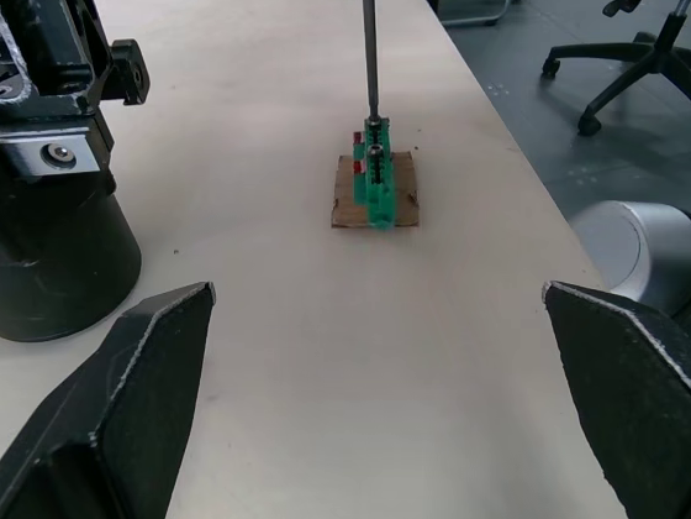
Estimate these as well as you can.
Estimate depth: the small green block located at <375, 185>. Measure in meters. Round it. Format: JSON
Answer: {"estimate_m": 0.15}
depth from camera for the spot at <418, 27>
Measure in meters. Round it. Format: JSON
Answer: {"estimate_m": 0.26}
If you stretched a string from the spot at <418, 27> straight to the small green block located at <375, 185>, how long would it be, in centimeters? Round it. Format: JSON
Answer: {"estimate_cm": 15}
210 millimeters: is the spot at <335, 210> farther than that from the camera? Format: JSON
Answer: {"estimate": false}
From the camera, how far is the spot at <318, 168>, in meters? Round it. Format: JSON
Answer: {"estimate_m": 0.18}
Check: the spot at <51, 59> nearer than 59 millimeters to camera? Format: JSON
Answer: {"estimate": false}
